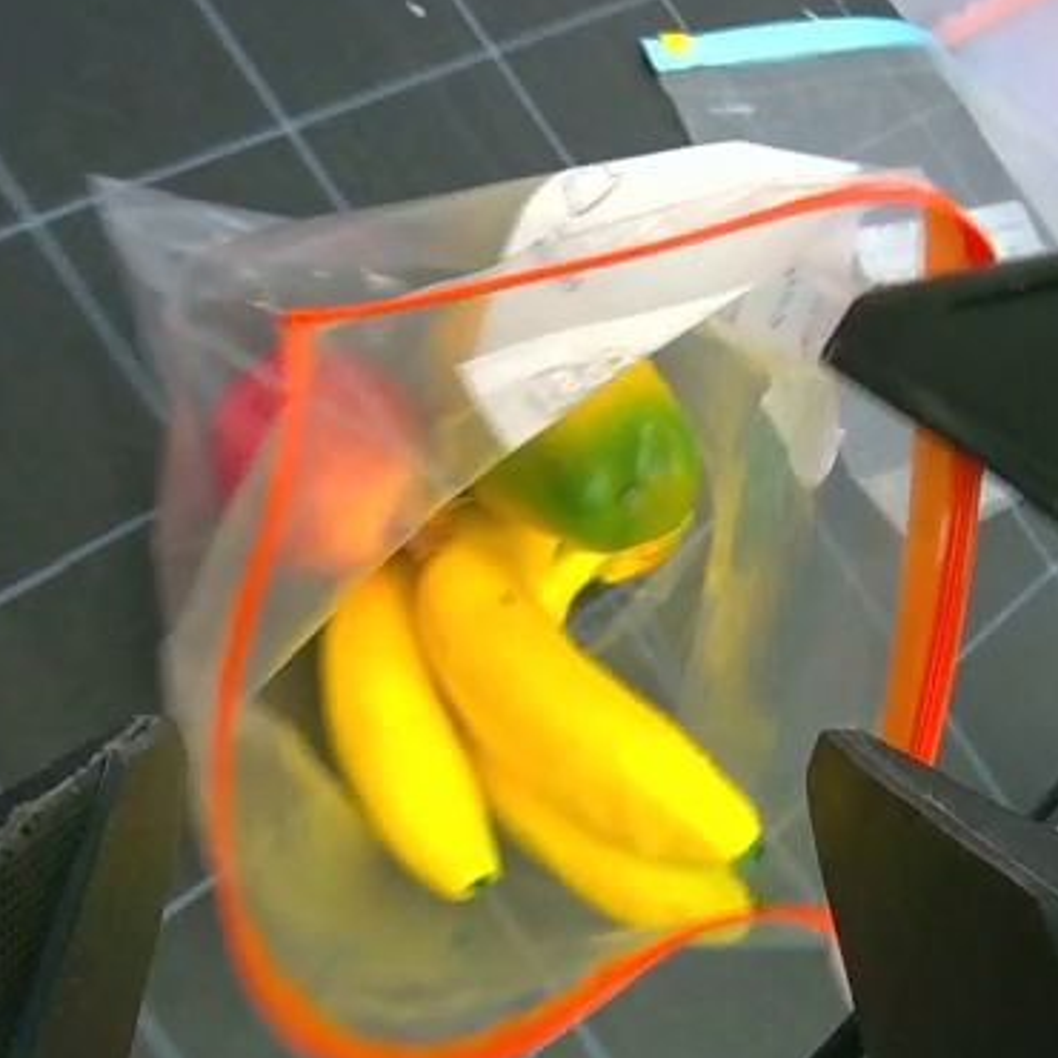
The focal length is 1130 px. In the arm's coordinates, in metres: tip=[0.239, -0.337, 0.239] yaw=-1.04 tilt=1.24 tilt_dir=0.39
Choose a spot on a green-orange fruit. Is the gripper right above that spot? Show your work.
Green-orange fruit: pixel (607, 467)
Where the gripper would land: (240, 898)
Error right in the picture ≈ 0.066 m
Error up in the picture ≈ 0.099 m
Picture right, in the arm's axes = (cos(yaw), sin(yaw)) = (cos(-1.04), sin(-1.04)) = (0.506, -0.862)
Picture up, in the arm's axes = (-sin(yaw), cos(yaw)) = (0.862, 0.506)
Move = error right × picture right + error up × picture up = 0.066 × (0.506, -0.862) + 0.099 × (0.862, 0.506) = (0.119, -0.007) m
Goal = tip + move = (0.239, -0.337) + (0.119, -0.007) = (0.358, -0.344) m
Distance to move = √(0.119² + (-0.007)²) = 0.119 m
Lined up (within 0.02 m)? 0.119 ≥ 0.02, so no
